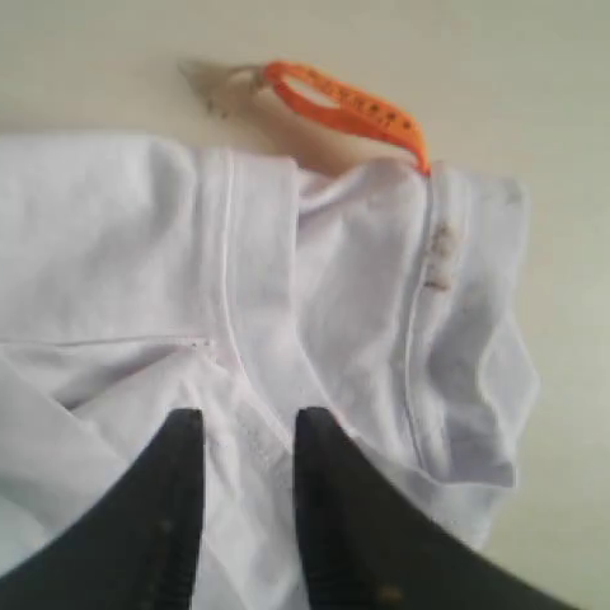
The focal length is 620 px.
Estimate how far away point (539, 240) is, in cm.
19.8
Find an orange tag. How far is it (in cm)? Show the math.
Position in the image: (365, 115)
Opposite edges: (264, 69), (426, 147)
Span in pixels = √((426 − 264)² + (147 − 69)²) = 180 px
Real span ≈ 4.8 cm
Depth = focal length × real span / span in pixels = 620 × 4.8 / 180 = 16.5 cm
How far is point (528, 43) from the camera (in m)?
0.194
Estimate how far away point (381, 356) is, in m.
0.190
